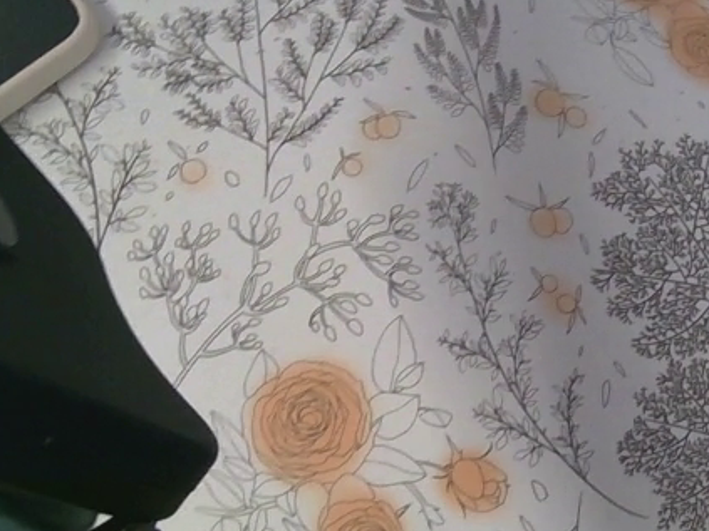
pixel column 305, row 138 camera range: 26.3 centimetres
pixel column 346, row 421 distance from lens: 23.3 centimetres
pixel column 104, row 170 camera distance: 26.5 centimetres
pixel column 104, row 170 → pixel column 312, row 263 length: 8.0 centimetres
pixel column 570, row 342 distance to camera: 23.5 centimetres
